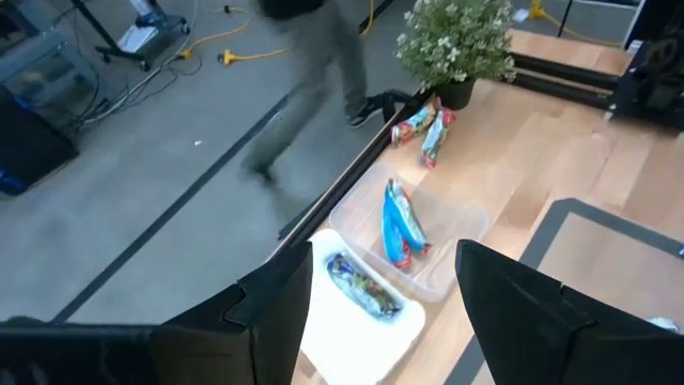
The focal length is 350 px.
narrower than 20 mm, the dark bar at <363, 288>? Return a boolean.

False

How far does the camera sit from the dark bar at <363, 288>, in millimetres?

Around 506 mm

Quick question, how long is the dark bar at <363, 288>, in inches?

Around 5.0 in

